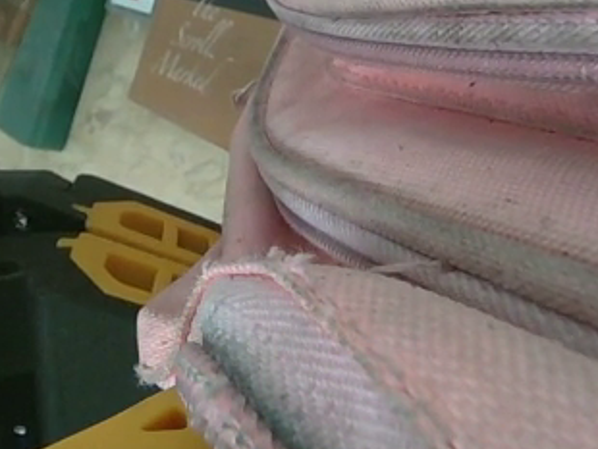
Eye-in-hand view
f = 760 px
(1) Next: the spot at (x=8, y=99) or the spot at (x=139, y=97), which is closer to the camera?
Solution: spot at (x=139, y=97)
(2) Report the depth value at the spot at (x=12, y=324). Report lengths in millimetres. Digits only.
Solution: 123
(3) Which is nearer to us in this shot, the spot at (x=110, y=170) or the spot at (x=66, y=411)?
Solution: spot at (x=66, y=411)
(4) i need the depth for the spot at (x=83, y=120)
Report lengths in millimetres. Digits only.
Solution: 479
